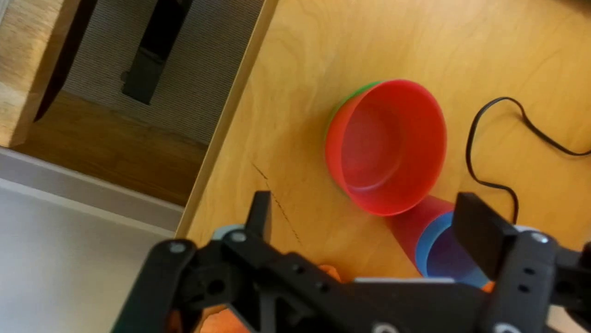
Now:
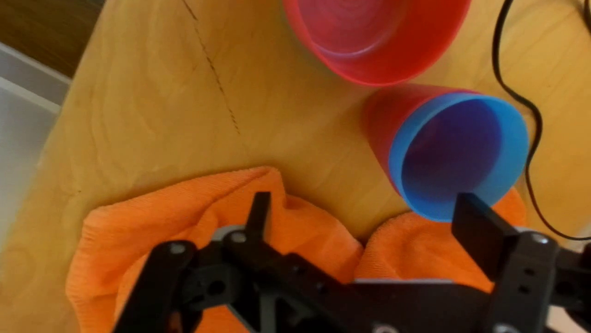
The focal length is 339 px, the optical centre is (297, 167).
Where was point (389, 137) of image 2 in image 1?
[411, 244]
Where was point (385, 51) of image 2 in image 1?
[395, 179]
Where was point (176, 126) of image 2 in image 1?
hidden
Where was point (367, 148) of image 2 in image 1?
[392, 238]
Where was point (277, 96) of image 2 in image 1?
[324, 215]
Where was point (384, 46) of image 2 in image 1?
[393, 176]
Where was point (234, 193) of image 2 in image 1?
hidden
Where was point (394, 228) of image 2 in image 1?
hidden
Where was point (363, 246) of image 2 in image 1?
hidden
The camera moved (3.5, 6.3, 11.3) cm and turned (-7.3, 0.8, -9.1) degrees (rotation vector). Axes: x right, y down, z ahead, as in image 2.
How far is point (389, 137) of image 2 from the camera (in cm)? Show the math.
In image 1: (411, 244)
Lens distortion: small
Without the rotation = (411, 244) rotated by (7.3, -0.8, 9.1) degrees = (393, 216)
Shift in y = 216 − 137 = 79 px
Pixels from centre = 216 − 167 = 49 px
Depth = (focal length × move down − pixels from centre × move ahead) / shift = (339 × 6.3 − 49 × 11.3) / 79 = (2135.7 − 553.7) / 79 = 1582 / 79 = 20.0 cm
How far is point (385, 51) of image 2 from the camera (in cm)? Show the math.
In image 1: (395, 179)
Lens distortion: small
Without the rotation = (395, 179) rotated by (7.3, -0.8, 9.1) degrees = (390, 151)
Shift in y = 151 − 51 = 100 px
Pixels from centre = 151 − 167 = -16 px
Depth = (focal length × move down − pixels from centre × move ahead) / shift = (339 × 6.3 − (-16) × 11.3) / 100 = (2135.7 − (-180.8)) / 100 = 2316.5 / 100 = 23.2 cm
